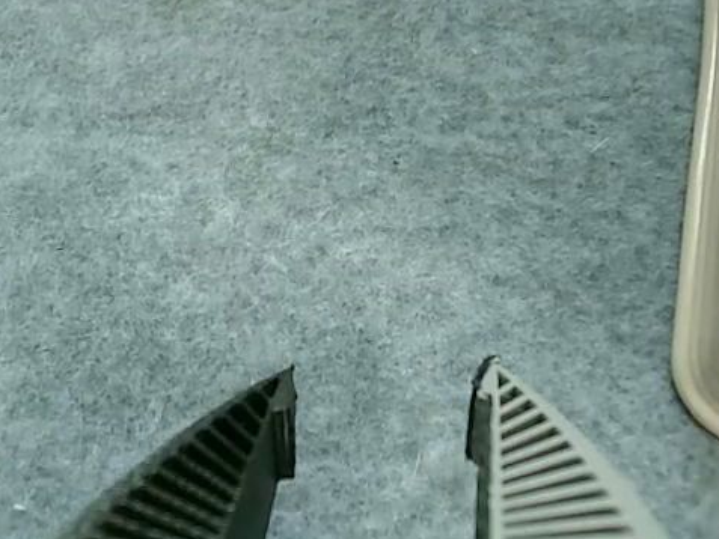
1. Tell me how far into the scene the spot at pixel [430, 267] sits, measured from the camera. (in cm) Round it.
18 cm
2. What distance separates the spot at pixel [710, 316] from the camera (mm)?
153 mm
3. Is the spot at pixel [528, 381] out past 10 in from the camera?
No
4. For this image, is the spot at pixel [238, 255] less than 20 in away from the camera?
Yes
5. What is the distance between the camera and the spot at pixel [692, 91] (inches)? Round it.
7 in
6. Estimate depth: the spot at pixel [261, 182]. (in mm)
195 mm
